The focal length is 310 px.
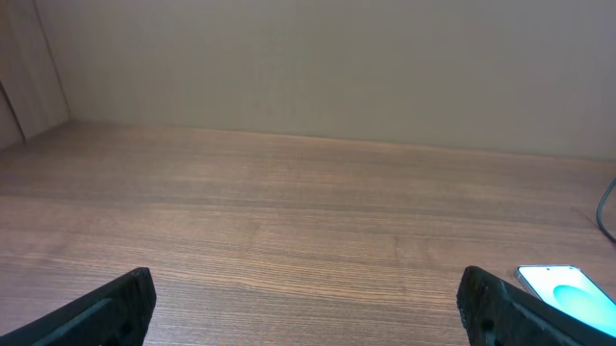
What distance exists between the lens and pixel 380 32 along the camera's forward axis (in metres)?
0.533

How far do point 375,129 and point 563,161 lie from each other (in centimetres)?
36.2

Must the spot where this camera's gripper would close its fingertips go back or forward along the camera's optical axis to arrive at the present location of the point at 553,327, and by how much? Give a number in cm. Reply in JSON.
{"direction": "back", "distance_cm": 3.5}

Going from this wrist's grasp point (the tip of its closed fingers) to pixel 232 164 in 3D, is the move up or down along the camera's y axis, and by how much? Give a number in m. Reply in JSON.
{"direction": "up", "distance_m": 0.049}

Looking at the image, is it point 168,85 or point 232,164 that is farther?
point 168,85

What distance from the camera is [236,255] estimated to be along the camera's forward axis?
13.59 inches

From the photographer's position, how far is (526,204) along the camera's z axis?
1.502 feet

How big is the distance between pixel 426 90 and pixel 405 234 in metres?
0.314

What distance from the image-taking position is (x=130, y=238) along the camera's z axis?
359mm

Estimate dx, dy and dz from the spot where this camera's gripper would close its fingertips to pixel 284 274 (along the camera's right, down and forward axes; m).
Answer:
(-0.024, 0.071, 0.229)

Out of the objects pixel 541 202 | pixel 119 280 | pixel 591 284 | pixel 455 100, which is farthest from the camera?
pixel 455 100

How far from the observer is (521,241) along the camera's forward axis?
1.262 ft

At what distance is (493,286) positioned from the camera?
0.079 metres

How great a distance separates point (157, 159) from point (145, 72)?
0.199 metres

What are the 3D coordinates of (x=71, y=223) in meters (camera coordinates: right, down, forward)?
(-0.290, 0.060, 0.378)

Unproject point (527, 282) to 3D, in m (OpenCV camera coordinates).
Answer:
(0.228, 0.112, 0.320)

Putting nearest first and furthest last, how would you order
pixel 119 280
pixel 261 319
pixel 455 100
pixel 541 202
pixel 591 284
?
pixel 119 280 → pixel 261 319 → pixel 591 284 → pixel 541 202 → pixel 455 100

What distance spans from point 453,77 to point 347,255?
402 mm

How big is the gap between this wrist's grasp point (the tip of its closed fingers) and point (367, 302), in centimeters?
23.0

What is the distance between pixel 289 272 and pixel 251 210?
4.70 inches

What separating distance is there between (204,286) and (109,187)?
0.823 ft

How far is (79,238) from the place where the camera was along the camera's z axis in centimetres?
35.5

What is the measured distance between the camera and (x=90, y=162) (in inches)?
20.05

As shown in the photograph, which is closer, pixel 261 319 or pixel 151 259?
pixel 261 319

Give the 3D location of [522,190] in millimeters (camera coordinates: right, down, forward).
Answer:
(338, 26, 490)

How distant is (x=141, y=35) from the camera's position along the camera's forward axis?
22.48 inches
